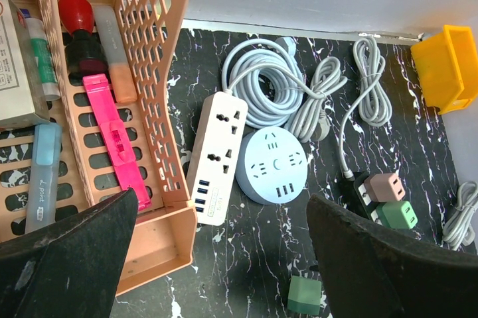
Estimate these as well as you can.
- After rotating the image 180 degrees, would the white power strip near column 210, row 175 be shown lower than the green cube near column 304, row 295?
- yes
- Which side edge of the image is the green cube near column 304, row 295 not nearer to than the white power strip, left or right?
- left
- If objects in the photo were listed from top to bottom, which of the white power strip or the green cube near column 304, row 295 would come earlier?
- the white power strip
- Which side of the green cube near column 304, row 295 needs a block so the white power strip can't slide sideways into it, left or right, from the camera's view?
- left
